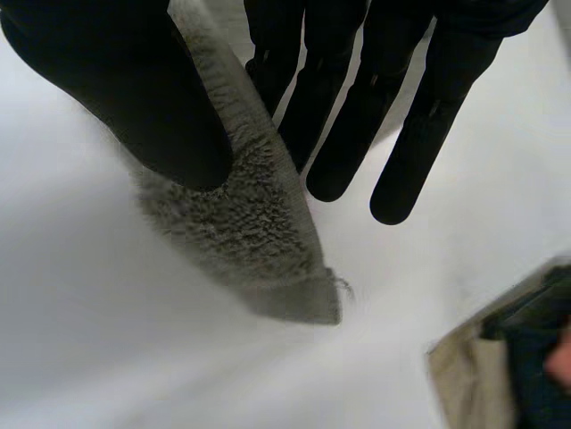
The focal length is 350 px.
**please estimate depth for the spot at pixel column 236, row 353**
20 centimetres

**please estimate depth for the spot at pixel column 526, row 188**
38 centimetres

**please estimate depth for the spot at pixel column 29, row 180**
17 centimetres

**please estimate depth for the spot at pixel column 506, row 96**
41 centimetres

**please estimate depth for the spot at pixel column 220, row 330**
20 centimetres

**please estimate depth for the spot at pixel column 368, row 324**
25 centimetres

